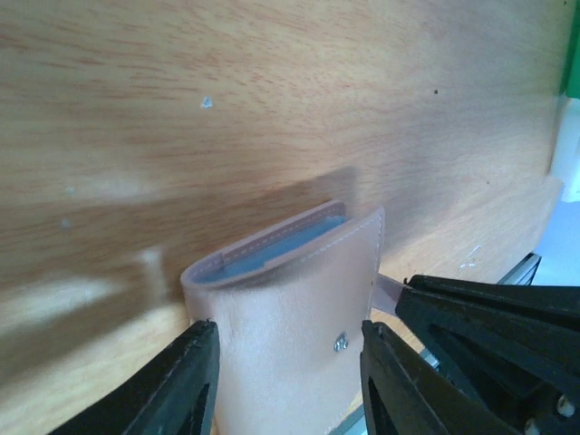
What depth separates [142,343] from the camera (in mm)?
103

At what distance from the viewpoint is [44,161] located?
0.234 ft

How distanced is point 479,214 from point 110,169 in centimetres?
29.1

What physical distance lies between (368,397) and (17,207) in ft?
0.30

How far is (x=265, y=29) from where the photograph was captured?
0.315 ft

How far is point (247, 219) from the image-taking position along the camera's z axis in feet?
0.38

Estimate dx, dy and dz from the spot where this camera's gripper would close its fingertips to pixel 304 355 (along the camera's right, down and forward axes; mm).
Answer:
(6, 18, 34)

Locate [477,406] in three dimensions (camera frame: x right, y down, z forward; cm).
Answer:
(3.0, 3.0, 5.6)

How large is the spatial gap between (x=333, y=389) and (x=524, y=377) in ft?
0.26

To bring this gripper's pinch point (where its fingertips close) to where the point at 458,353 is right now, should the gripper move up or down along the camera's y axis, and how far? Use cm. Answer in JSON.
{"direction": "down", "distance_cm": 2.4}

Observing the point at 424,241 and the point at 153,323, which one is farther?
the point at 424,241

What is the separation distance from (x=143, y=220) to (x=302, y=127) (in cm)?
5.9

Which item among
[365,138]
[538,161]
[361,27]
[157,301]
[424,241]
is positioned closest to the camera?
[157,301]

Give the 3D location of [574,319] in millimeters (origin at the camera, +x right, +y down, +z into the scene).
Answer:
(102, 37, 125)

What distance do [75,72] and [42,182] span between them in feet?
0.08

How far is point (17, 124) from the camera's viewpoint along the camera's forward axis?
66mm

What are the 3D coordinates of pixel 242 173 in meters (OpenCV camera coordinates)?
(-0.013, -0.012, 0.107)

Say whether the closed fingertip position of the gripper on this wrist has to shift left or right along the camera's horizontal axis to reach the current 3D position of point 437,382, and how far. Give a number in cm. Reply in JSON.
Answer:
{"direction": "right", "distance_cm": 2.6}

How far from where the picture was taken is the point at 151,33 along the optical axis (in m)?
0.08

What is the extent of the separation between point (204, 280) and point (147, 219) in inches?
1.01

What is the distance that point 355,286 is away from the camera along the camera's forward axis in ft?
0.46

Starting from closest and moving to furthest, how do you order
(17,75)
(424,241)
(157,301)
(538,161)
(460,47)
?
(17,75), (157,301), (460,47), (424,241), (538,161)

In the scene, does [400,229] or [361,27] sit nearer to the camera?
[361,27]

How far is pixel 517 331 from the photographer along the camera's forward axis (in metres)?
0.12

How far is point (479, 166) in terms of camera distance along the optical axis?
252 mm

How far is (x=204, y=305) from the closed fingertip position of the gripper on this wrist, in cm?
2.5

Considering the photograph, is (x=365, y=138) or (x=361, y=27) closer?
(x=361, y=27)
